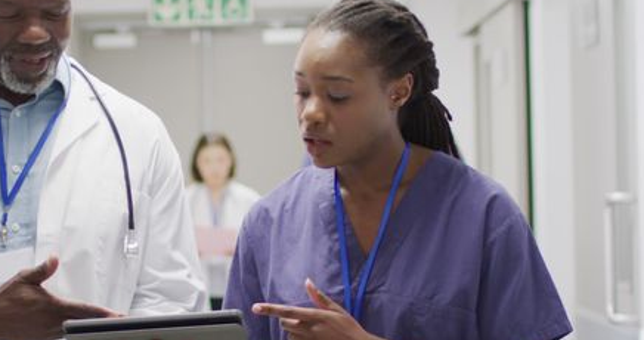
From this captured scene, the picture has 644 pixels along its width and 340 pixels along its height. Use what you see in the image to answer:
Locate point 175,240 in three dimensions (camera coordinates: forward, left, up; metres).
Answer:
(1.94, 0.20, -0.10)

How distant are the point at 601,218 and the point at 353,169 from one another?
9.39 feet

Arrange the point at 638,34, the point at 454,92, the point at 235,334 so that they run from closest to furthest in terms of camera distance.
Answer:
the point at 235,334 < the point at 638,34 < the point at 454,92

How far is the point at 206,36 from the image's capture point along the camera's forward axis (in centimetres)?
944

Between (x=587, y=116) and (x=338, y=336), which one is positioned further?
(x=587, y=116)

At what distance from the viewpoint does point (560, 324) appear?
5.66 ft

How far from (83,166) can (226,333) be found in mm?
390

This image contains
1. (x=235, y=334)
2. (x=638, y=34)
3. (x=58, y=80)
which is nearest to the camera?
(x=235, y=334)

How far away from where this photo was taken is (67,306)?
64.8 inches

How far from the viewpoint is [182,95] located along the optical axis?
9447mm

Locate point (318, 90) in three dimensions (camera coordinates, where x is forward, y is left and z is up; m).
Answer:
(1.75, 0.01, 0.10)

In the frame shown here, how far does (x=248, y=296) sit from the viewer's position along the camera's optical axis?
1.83 meters

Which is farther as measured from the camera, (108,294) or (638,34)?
(638,34)

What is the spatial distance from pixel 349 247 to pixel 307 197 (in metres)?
0.09

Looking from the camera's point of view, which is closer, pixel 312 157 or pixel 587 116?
pixel 312 157

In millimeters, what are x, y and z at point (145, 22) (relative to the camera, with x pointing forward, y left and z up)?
(9186, 1147, 956)

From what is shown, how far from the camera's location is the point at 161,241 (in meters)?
1.91

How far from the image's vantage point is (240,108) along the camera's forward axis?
9448 millimetres

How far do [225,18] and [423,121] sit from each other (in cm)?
719

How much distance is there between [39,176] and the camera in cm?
186

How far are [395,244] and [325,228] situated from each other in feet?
0.32

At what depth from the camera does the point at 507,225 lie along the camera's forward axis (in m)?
1.74

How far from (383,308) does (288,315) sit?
147mm
